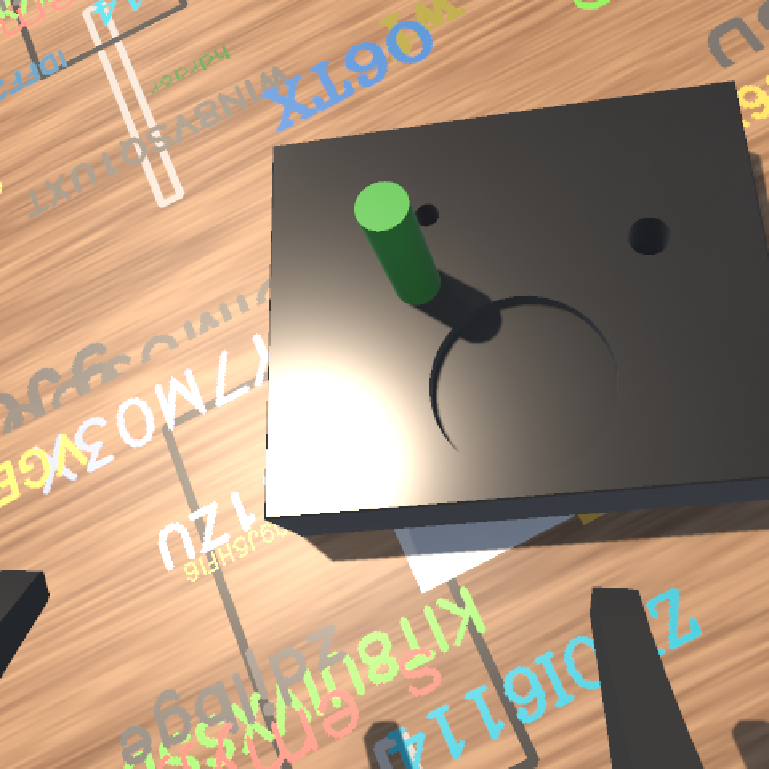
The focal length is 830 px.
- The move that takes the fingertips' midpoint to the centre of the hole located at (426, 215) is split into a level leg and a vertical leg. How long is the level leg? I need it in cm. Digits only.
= 10.2
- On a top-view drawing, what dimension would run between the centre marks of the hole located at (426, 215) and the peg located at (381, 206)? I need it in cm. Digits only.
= 2.0
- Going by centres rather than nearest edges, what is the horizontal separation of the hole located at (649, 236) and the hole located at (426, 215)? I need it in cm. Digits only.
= 5.8
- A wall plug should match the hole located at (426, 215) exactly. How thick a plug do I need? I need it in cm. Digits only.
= 0.7
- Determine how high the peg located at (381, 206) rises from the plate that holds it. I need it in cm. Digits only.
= 3.9
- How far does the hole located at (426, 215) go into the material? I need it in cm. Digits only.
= 0.9
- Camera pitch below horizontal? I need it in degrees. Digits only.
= 67
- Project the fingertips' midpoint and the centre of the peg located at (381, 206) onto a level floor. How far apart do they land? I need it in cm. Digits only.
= 8.2
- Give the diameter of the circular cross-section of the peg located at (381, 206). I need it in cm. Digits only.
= 1.2
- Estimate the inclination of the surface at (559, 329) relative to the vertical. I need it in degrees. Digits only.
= 90
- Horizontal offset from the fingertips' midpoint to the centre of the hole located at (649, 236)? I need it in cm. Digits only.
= 11.0
